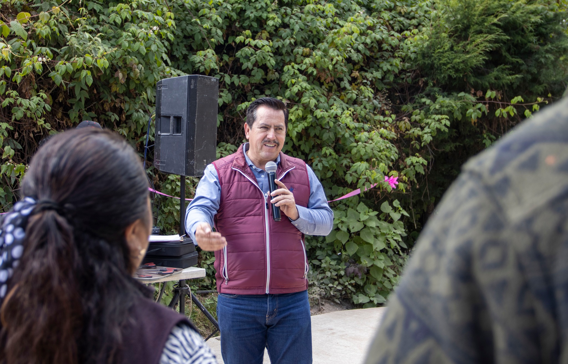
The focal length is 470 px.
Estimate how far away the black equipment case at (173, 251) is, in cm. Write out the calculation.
Edges: (145, 254), (198, 253)
Real size ≈ 36.1 cm
Size in the image = sqrt((198 - 145)^2 + (254 - 253)^2) = 53 px
Depth = focal length * real size / size in the image = 470 * 36.1 / 53 = 320.1 cm
